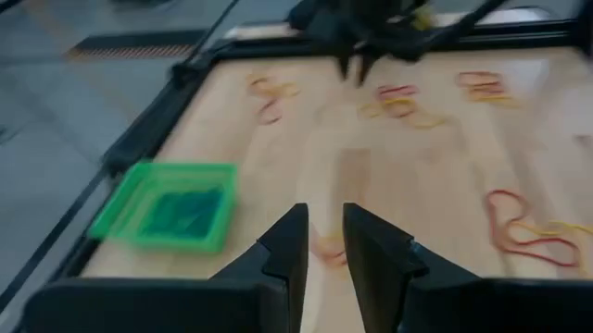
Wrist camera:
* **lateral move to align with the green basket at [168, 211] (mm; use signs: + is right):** -192
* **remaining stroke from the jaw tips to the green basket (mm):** 273
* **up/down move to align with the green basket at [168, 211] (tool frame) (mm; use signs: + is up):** -141
